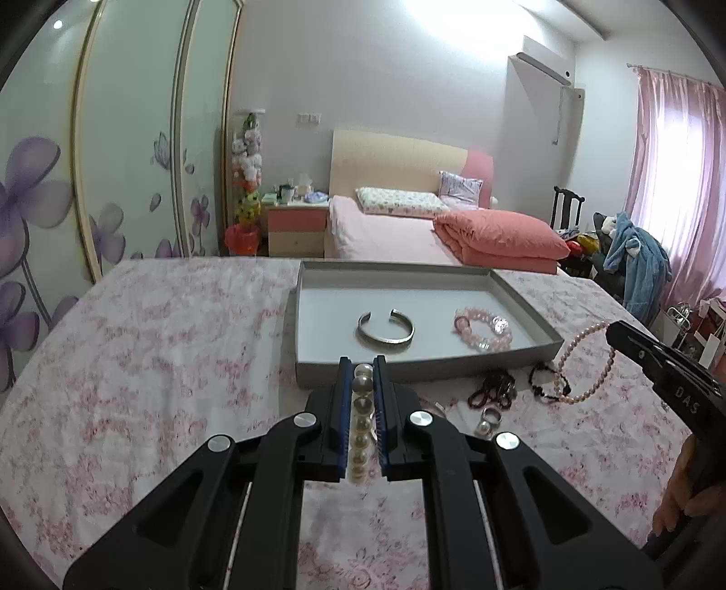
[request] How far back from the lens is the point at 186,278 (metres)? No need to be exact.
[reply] 0.39m
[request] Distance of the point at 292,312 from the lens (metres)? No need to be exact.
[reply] 0.35m
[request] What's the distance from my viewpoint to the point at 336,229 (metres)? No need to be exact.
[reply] 1.64m
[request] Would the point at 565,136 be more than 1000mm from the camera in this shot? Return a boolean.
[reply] true
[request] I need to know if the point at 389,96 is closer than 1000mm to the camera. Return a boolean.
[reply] false
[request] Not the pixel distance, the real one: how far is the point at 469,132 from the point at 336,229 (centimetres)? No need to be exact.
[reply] 163cm
